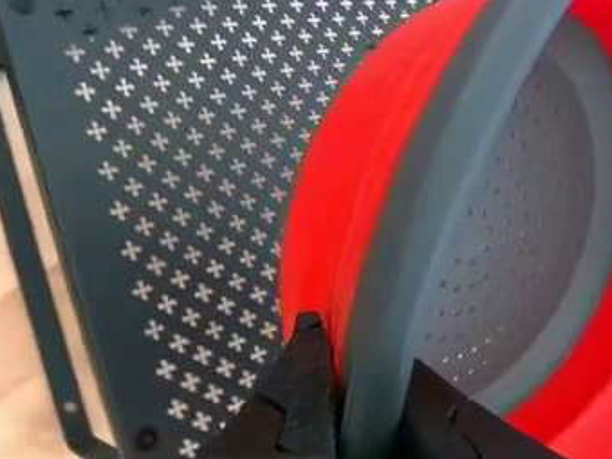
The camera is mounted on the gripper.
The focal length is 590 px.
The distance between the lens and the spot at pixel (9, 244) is 32.1 cm.
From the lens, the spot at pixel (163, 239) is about 22.9 cm away.
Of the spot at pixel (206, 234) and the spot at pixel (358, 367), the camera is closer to the spot at pixel (358, 367).
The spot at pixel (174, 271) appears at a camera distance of 22.9 cm.
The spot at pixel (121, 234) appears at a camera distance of 22.1 cm.
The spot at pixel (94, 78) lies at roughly 22.5 cm from the camera.
